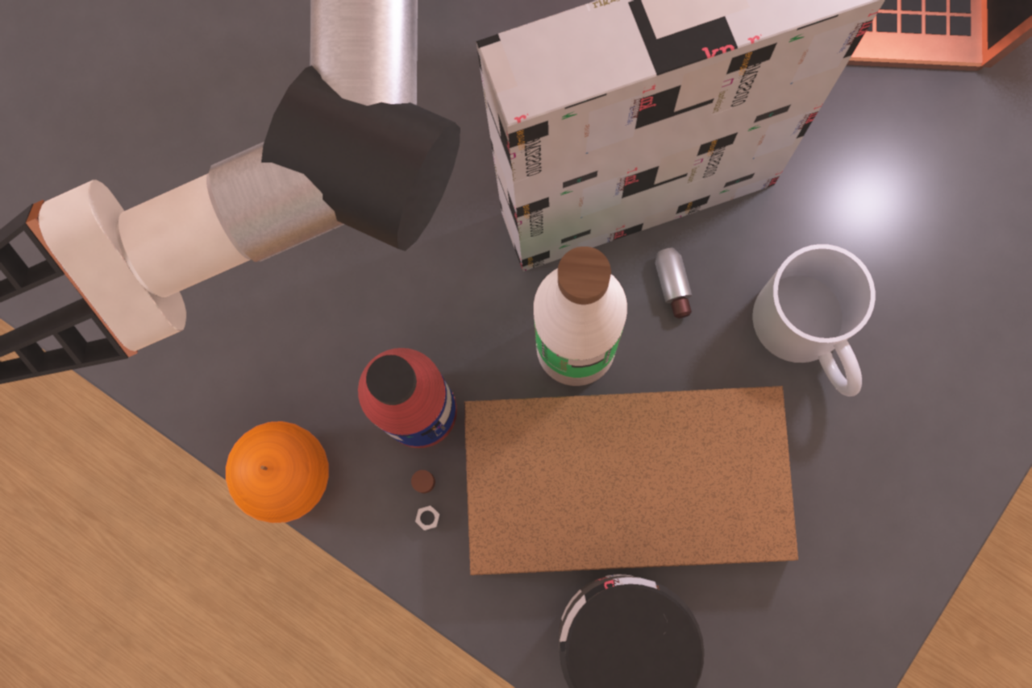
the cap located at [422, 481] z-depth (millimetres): 829
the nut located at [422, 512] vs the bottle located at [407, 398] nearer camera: bottle
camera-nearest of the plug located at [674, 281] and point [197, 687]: plug located at [674, 281]
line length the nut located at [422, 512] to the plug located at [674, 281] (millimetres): 255
